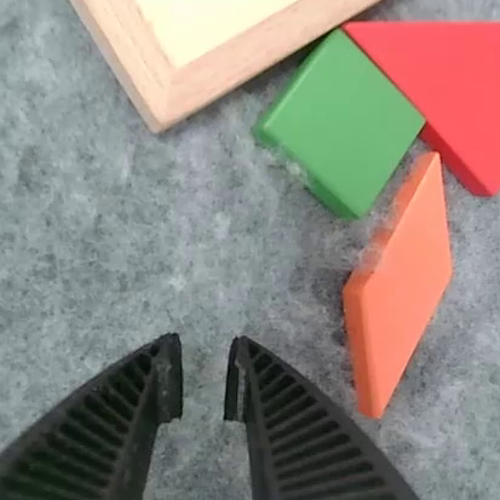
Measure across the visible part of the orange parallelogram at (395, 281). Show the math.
Actual span ~ 2.5 cm
Endpoints: (358, 262), (438, 303)
Span in pixels = sqrt((438 - 358)**2 + (303 - 262)**2) = 90 px
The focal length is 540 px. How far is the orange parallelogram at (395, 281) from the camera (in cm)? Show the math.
Depth = focal length * actual span / span in pixels = 540 * 2.5 / 90 = 15.0 cm
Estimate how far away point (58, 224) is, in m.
0.119
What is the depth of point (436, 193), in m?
0.146
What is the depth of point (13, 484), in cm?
8.0
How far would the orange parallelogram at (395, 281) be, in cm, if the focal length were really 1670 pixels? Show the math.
Depth = focal length * actual span / span in pixels = 1670 * 2.5 / 90 = 46.4 cm
